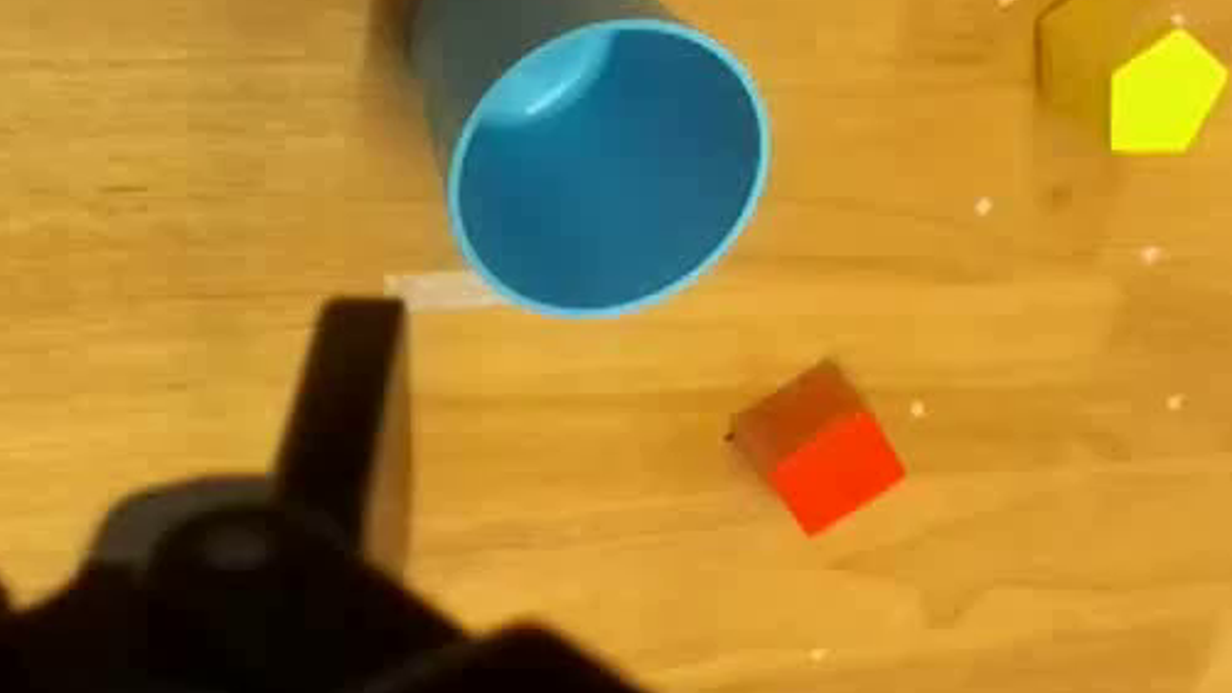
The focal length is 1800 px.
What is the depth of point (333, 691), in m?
0.097
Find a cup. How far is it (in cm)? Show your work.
Pixel: (596, 114)
Endpoints: (409, 35), (729, 247)
Apparent size = √((729 − 409)² + (247 − 35)²) = 384 px
Actual size ≈ 9.7 cm
Distance from the camera = focal length × actual size / apparent size = 1800 × 9.7 / 384 = 45.5 cm
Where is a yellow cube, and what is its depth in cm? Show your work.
Pixel: (1132, 77)
Endpoints: (1048, 11), (1201, 126)
Apparent size = √((1201 − 1048)² + (126 − 11)²) = 191 px
Actual size ≈ 5.5 cm
Distance from the camera = focal length × actual size / apparent size = 1800 × 5.5 / 191 = 51.8 cm
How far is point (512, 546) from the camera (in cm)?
55.7
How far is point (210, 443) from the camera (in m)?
0.511
